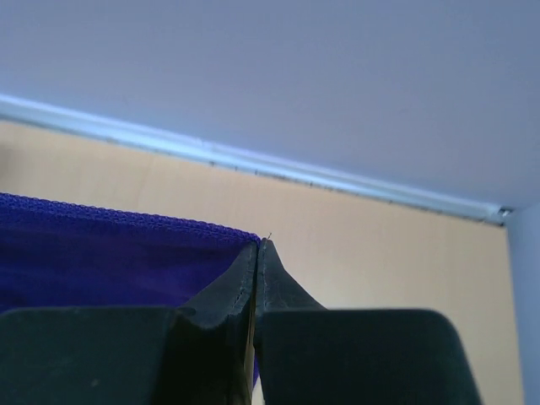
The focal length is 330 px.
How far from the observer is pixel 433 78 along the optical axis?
0.35 metres

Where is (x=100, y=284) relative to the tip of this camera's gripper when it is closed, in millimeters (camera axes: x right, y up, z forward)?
(-83, -22, 21)

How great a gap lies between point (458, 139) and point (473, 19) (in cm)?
18.6

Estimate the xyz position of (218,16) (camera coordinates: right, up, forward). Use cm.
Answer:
(-5.3, 18.6, 32.6)

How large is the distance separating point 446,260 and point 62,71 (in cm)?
61.7

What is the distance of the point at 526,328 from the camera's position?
481 mm

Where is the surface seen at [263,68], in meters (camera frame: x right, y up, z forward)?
(-0.009, 0.156, 0.382)

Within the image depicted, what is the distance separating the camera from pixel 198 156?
1.721ft

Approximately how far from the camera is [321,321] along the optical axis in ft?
0.11

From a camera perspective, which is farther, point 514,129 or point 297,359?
point 514,129

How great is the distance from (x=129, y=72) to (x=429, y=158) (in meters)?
0.43

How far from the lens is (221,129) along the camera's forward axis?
1.667ft

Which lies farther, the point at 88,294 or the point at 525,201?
the point at 525,201

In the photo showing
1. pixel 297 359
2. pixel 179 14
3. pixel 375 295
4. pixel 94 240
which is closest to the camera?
pixel 297 359

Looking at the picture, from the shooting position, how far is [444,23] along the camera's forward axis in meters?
0.29

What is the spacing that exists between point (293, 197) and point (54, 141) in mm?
375

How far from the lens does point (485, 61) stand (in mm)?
319

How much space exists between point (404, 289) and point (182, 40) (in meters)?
0.44

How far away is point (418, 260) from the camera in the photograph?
50.7 centimetres

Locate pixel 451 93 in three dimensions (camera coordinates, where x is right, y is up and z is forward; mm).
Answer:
(199, 123, 365)

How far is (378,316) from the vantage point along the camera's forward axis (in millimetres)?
33

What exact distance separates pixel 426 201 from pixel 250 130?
0.31 metres

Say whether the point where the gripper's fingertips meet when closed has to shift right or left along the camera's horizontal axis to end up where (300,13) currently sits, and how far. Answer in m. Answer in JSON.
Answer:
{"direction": "right", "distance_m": 0.032}

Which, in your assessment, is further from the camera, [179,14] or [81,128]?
[81,128]

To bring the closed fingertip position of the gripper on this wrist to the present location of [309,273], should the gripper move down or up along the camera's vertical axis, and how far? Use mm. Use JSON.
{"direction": "down", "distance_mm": 79}

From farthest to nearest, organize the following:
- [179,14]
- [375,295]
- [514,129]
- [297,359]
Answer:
[375,295]
[514,129]
[179,14]
[297,359]

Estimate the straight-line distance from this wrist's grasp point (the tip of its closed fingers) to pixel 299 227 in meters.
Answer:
0.36
